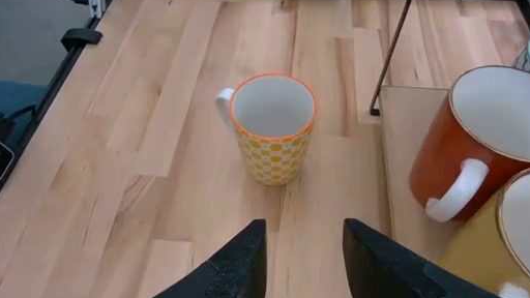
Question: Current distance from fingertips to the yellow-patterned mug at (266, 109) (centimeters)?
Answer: My estimate: 27.1 centimeters.

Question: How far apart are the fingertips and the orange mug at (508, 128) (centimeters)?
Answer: About 20.8 centimeters straight-line.

